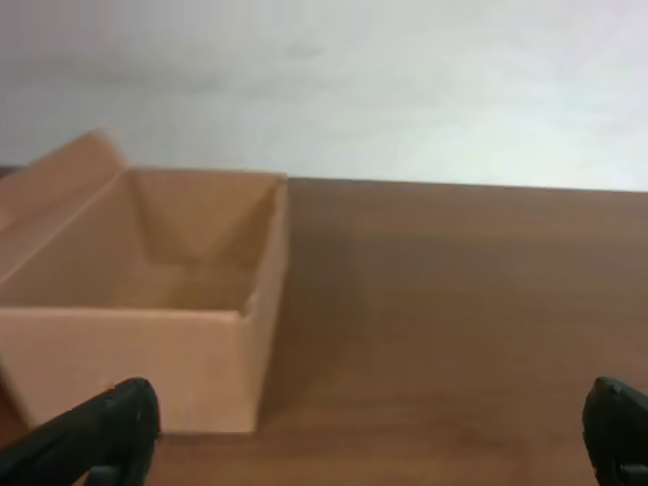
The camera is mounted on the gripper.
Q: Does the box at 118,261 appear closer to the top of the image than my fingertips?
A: yes
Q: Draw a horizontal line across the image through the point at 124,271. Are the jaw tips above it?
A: no
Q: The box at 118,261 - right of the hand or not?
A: no
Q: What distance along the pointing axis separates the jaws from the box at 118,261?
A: 25.7 cm
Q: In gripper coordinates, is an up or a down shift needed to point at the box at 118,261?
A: down
